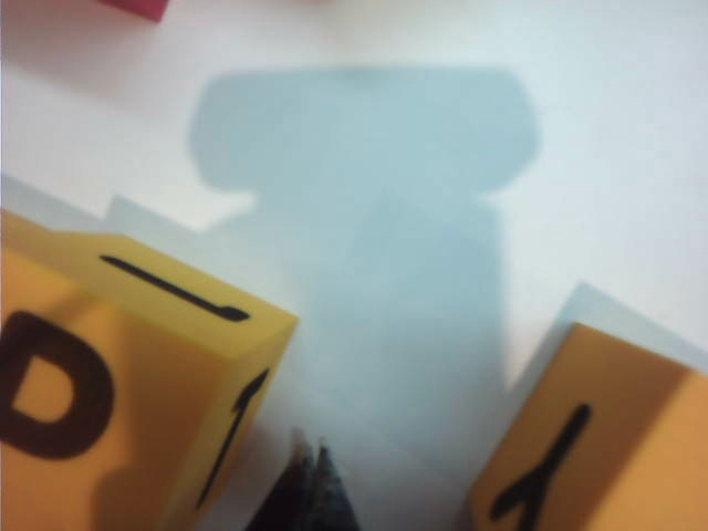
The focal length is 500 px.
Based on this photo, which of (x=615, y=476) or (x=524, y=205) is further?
(x=524, y=205)

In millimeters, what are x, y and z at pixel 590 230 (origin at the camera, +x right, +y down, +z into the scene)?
(54, -8, 119)

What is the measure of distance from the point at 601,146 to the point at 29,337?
12.1 centimetres

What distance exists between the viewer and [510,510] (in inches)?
3.88

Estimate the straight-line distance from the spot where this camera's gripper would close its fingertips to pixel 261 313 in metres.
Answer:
0.03

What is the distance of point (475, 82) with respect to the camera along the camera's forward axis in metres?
0.12

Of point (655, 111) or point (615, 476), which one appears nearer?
point (615, 476)

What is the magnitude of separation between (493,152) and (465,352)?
0.05 m

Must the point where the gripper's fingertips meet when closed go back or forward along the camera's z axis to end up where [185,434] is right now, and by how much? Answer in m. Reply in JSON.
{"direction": "back", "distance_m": 0.018}

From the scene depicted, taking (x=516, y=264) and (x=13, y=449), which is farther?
(x=516, y=264)

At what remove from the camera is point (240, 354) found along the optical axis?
81mm

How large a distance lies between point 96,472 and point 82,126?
8.9 cm

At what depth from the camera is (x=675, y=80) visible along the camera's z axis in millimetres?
116

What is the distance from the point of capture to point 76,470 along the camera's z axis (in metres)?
0.08

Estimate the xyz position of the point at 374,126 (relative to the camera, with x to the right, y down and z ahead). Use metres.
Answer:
(0.003, -0.033, 0.122)

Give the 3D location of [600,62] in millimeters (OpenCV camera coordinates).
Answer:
(56, -47, 117)

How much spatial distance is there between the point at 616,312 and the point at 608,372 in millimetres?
30

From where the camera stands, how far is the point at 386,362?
0.12 meters

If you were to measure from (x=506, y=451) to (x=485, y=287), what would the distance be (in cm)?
3.8

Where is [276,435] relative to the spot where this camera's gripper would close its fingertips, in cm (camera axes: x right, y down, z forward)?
(-1.2, 0.6, 3.1)

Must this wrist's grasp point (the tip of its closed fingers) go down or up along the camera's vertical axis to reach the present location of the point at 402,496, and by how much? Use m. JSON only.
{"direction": "down", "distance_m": 0.020}

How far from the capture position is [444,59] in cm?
12.0

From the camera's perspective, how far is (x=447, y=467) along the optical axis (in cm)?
12.4

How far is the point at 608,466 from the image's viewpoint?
0.08 m

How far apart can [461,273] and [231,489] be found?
7.9cm
